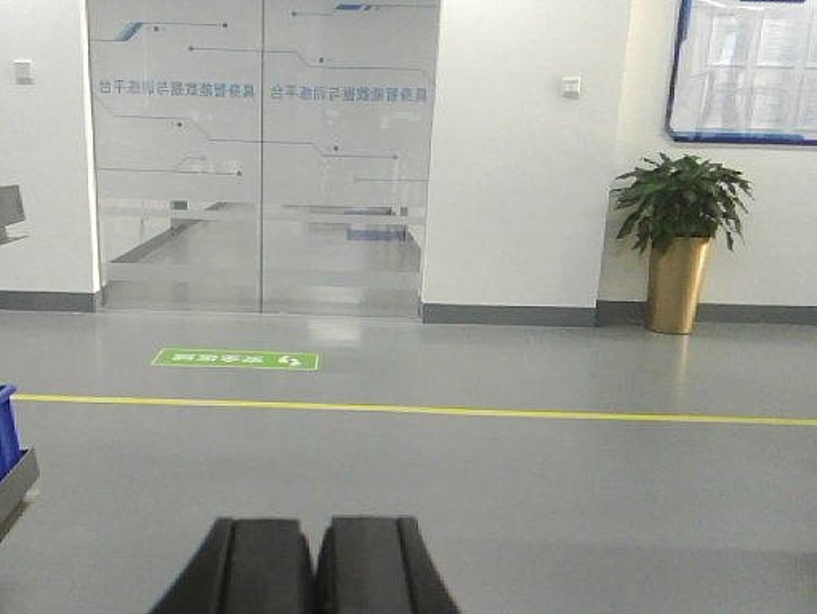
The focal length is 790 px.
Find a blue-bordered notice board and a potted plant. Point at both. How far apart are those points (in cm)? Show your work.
Blue-bordered notice board: at (752, 77), depth ≈ 415.4 cm
Potted plant: at (683, 201), depth ≈ 391.7 cm
Difference in the image plane ≈ 83.4 cm
Depth difference = 415.4 - 391.7 = 23.7 cm
Total distance = √(difference in the image plane² + depth difference²) = √(83.4² + 23.7²) = 86.7 cm
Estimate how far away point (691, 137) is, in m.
4.21
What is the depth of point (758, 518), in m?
2.15
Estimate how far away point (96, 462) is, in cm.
240.9
